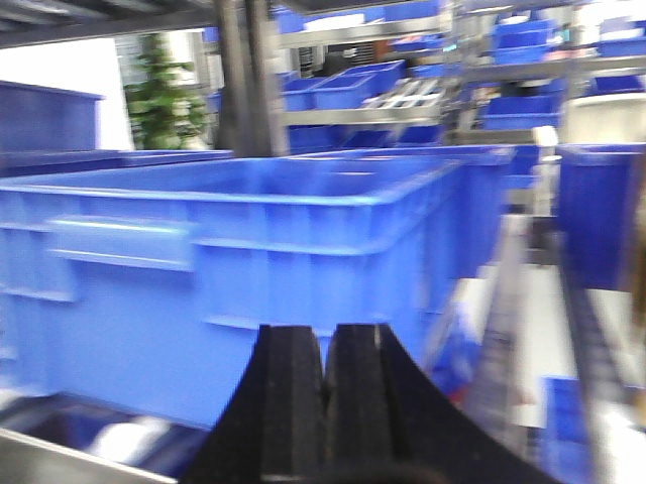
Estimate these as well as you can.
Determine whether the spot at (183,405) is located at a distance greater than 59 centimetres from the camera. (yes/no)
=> No.
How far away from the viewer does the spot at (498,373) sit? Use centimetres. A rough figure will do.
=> About 41 centimetres.
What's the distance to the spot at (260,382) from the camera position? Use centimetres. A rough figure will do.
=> About 9 centimetres.
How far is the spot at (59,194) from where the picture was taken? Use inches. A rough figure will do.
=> About 13 inches.
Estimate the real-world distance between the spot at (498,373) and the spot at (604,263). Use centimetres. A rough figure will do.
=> About 32 centimetres.
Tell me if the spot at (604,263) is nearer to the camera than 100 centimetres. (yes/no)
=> Yes.
